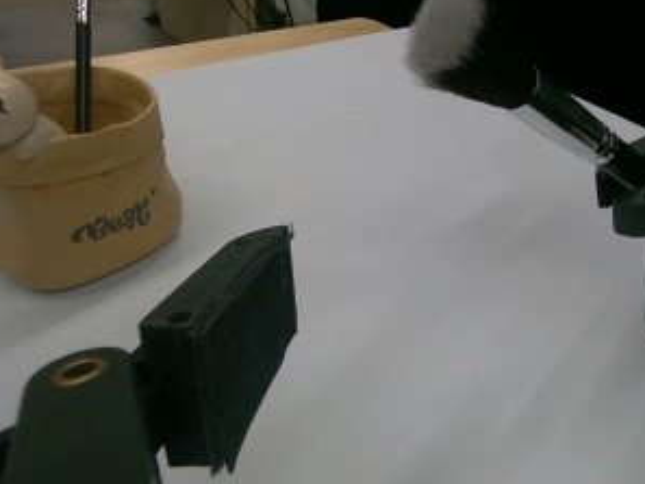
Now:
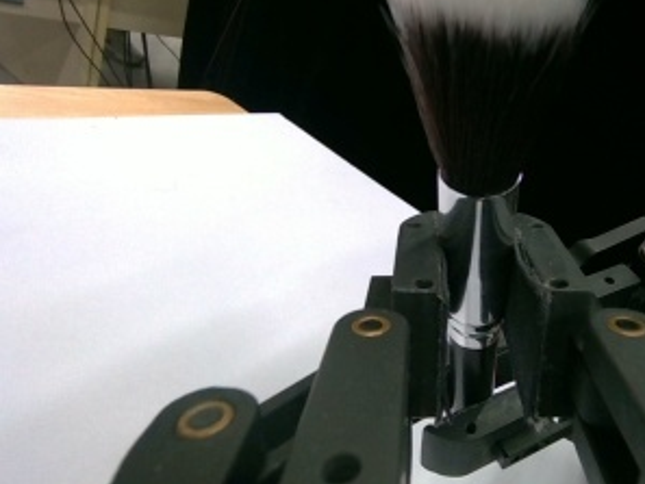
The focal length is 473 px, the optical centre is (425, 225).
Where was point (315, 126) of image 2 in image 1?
hidden
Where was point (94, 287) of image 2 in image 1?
[318, 169]
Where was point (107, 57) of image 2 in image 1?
[259, 19]
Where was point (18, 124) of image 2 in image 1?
[234, 62]
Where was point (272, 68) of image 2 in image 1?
out of view
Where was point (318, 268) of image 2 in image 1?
[484, 147]
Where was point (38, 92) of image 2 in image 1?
[235, 39]
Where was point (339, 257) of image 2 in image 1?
[501, 138]
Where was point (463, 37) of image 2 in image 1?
moved
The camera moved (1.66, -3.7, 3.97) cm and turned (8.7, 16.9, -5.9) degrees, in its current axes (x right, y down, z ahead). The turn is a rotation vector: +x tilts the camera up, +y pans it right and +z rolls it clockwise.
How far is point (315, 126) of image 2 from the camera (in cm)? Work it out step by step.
Same point in image 1: hidden, so can't triangulate
Estimated depth ~ 137.1 cm
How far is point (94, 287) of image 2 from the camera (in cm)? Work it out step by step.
Same point in image 1: (318, 169)
Lens distortion: small
Corrected for the turn = (318, 169) rotated by (-8.7, -16.9, 5.9) degrees = (161, 219)
Parallax in y = 219 - 287 = -68 px
Pixels from centre = 219 - 225 = -6 px
Depth = (focal length * move down - pixels from centre * move ahead) / parallax = (473 * (-3.7) - (-6) * 3.97) / (-68) = (-1750.1 - (-23.82)) / (-68) = -1726.28 / (-68) = 25.4 cm
